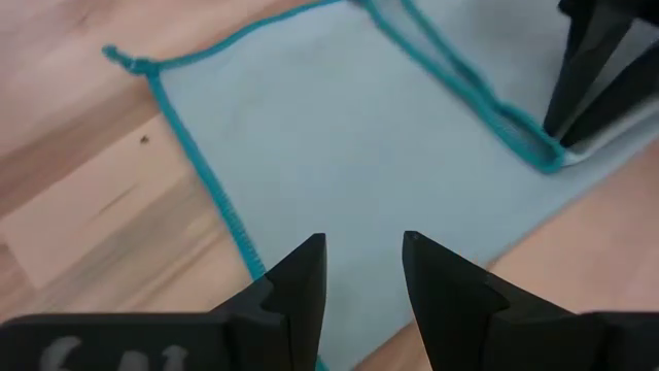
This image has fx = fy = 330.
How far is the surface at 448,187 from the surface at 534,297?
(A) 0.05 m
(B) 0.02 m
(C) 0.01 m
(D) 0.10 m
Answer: D
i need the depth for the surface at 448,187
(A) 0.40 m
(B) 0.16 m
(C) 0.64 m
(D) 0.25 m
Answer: B
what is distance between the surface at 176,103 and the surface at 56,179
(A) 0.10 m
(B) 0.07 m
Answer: B
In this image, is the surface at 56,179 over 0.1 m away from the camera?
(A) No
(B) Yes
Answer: B
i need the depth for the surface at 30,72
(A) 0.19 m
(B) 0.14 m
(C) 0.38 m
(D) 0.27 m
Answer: A
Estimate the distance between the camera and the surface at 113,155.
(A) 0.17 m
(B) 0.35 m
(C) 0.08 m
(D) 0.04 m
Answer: A
